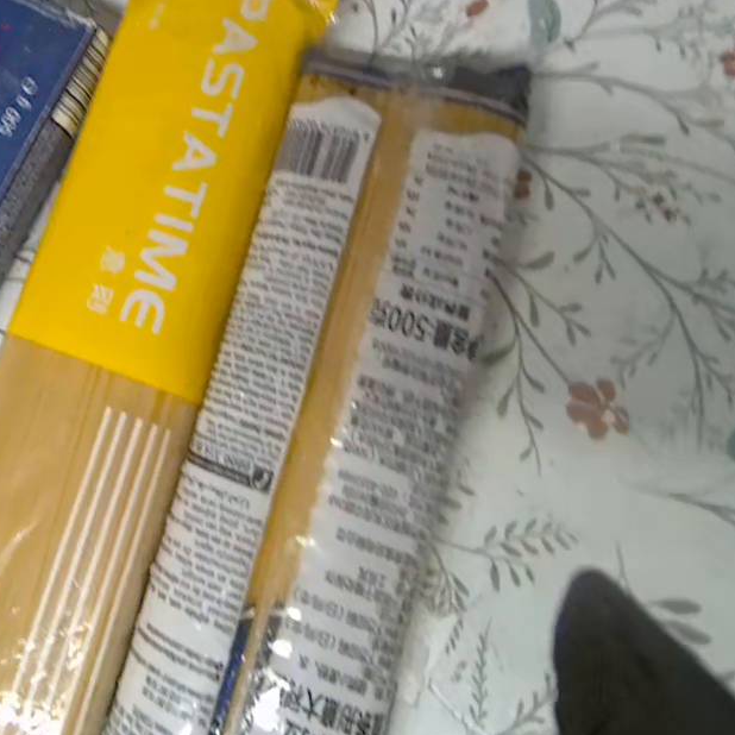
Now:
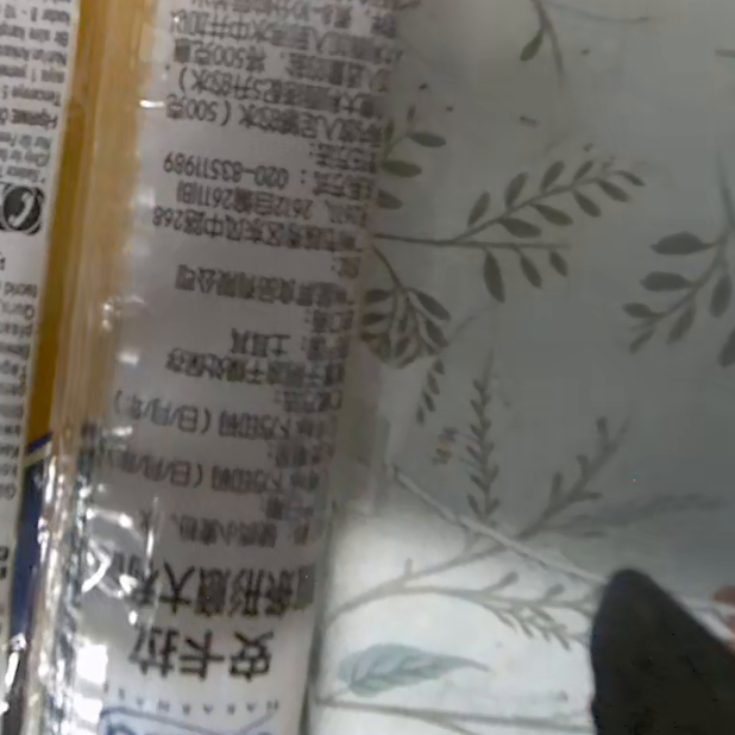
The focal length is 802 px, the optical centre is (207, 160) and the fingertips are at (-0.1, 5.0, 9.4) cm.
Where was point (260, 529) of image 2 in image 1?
[358, 683]
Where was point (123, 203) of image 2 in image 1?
[314, 488]
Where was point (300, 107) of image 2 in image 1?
[407, 461]
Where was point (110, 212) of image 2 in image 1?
[306, 491]
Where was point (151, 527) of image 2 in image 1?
[304, 666]
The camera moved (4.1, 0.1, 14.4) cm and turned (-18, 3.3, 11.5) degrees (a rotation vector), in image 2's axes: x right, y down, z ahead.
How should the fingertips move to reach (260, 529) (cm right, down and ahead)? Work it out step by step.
Match in image 1: (358, 683)
Lens distortion: small, but non-square pixels can throw off triangulation
Depth by eye ≈ 12.0 cm
Right of the camera ≈ 0.8 cm
Down from the camera ≈ 5.2 cm
Offset = (right, down, depth) - fingertips = (0.8, 5.2, 12.0) - (-0.1, 5.0, 9.4) = (0.9, 0.2, 2.6) cm
Between the fingers? no
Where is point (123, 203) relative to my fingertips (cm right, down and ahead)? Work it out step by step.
Match in image 1: (314, 488)
Lens distortion: small
Without the rotation = (314, 488) rotated by (18, -3.3, -11.5) degrees = (296, 199)
Disparity in x = 296 - 123 = 173 px
Pixels from centre = 296 - 207 = 89 px
Depth = (focal length * move right - pixels from centre * move ahead) / disparity = (802 * 4.1 - 89 * 14.4) / 173 = (3288.2 - 1281.6) / 173 = 2006.6 / 173 = 11.6 cm
Right of the camera = (x - centre x) * depth / focal length = (123 - 207) * 11.6 / 802 = -1.2 cm
Down from the camera = (y - centre y) * depth / focal length = (203 - 160) * 11.6 / 802 = 0.6 cm
Offset = (right, down, depth) - fingertips = (-1.2, 0.6, 11.6) - (-0.1, 5.0, 9.4) = (-1.1, -4.4, 2.2) cm
Between the fingers? no
